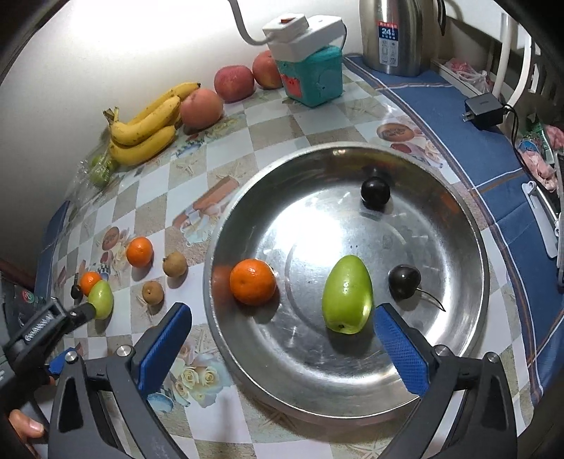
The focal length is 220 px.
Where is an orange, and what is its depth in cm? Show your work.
Position in the image: (251, 278)
Edges: (252, 258), (252, 305)
Apparent size = 305 − 258 = 47 px
Real size ≈ 3.6 cm
Depth = focal length × real size / apparent size = 220 × 3.6 / 47 = 16.9 cm
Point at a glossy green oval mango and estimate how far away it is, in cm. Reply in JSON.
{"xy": [347, 292], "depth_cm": 13.4}
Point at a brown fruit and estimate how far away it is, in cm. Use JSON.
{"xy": [175, 265], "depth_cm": 19.4}
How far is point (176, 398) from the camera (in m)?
0.159
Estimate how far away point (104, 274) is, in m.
0.246
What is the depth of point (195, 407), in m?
0.152
